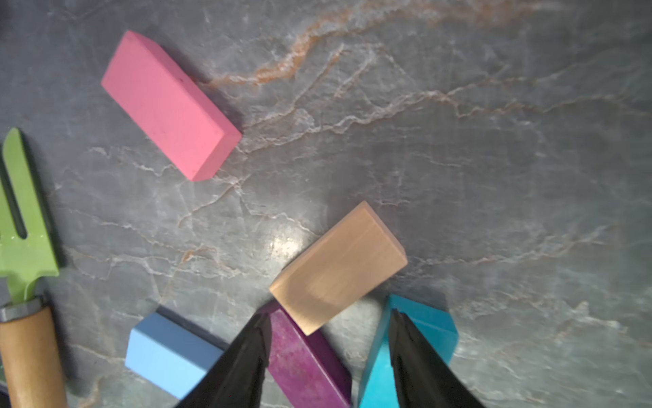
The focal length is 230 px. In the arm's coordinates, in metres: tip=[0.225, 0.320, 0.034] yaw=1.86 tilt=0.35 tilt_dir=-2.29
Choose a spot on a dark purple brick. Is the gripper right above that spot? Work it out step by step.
Dark purple brick: pixel (306, 360)
Going straight down, the gripper lands at: (332, 313)
Gap right in the image ≈ -0.013 m
Gap up in the image ≈ -0.026 m
Image right, in the arm's axes = (cos(yaw), sin(yaw)) = (cos(1.86), sin(1.86)) = (-0.285, 0.958)
Image up, in the arm's axes = (-sin(yaw), cos(yaw)) = (-0.958, -0.285)
Move = gap right × image right + gap up × image up = -0.013 × (-0.285, 0.958) + (-0.026) × (-0.958, -0.285) = (0.029, -0.005) m
New position = tip + move = (0.225, 0.320) + (0.029, -0.005) = (0.254, 0.315) m
Length of the move = √(0.029² + (-0.005)²) = 0.029 m
Lined up (within 0.02 m)? 0.029 ≥ 0.02, so no
